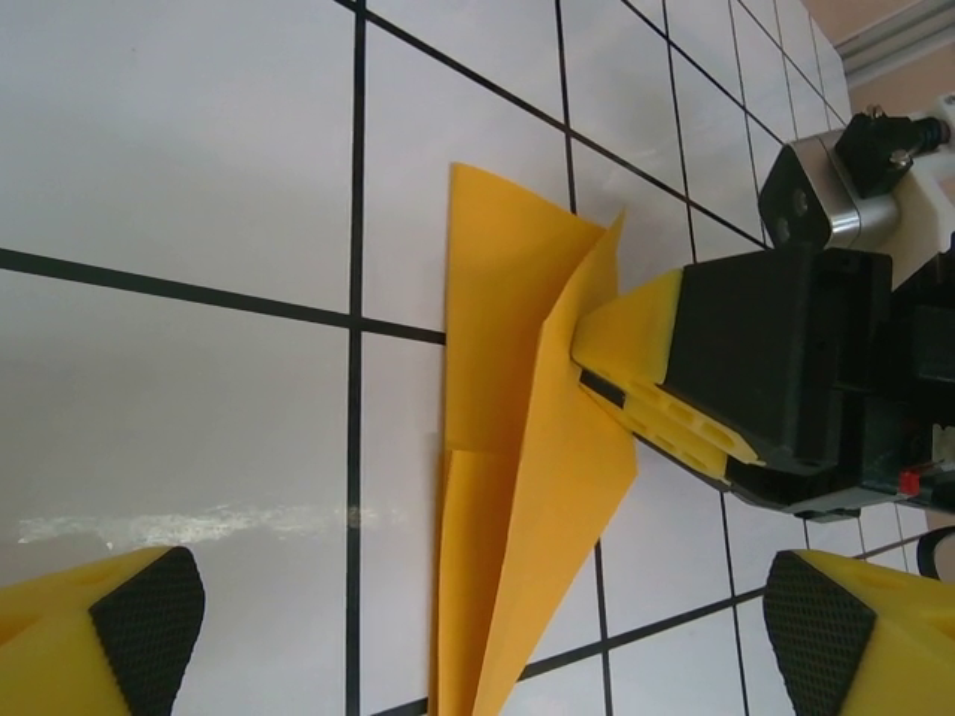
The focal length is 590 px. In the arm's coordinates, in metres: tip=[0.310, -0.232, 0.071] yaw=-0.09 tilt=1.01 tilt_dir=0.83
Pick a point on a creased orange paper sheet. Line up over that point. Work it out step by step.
Creased orange paper sheet: at (539, 463)
Going straight down, the gripper lands at: (297, 560)
Error right in the picture ≈ 0.076 m
Error up in the picture ≈ 0.028 m
Picture right, in the arm's axes = (cos(yaw), sin(yaw)) = (cos(-0.09), sin(-0.09)) = (0.996, -0.090)
Picture up, in the arm's axes = (-sin(yaw), cos(yaw)) = (0.090, 0.996)
Move = error right × picture right + error up × picture up = 0.076 × (0.996, -0.090) + 0.028 × (0.090, 0.996) = (0.078, 0.021) m
Target = tip + move = (0.310, -0.232) + (0.078, 0.021) = (0.388, -0.211) m
Distance to move = √(0.078² + 0.021²) = 0.081 m
Lined up to begin with (within 0.02 m)? 0.081 ≥ 0.02, so no
